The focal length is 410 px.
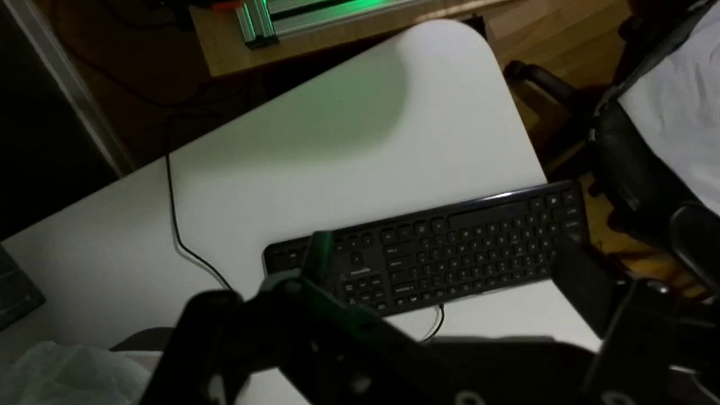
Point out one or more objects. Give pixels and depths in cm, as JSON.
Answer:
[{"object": "rail", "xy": [314, 23], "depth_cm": 51.0}]

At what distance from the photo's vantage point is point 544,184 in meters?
0.58

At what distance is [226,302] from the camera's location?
10.6 cm

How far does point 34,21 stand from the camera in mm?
1219

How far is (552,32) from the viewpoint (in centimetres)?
130.2

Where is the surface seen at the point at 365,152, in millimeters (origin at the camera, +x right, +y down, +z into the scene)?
(5, -70, 557)

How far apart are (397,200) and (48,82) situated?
119.6 cm

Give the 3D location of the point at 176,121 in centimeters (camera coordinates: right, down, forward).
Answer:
(-59.7, -26.4, 132.7)

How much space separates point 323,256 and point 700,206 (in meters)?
0.83

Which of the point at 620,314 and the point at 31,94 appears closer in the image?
the point at 620,314

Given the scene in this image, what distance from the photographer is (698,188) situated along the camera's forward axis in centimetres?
85.9

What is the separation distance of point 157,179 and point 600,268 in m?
0.54

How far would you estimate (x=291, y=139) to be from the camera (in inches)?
21.49

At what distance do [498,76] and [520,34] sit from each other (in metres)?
0.88

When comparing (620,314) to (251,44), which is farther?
(251,44)

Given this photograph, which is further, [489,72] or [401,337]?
[489,72]

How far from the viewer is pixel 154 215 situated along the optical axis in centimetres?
55.1

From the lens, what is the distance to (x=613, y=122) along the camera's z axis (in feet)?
2.85
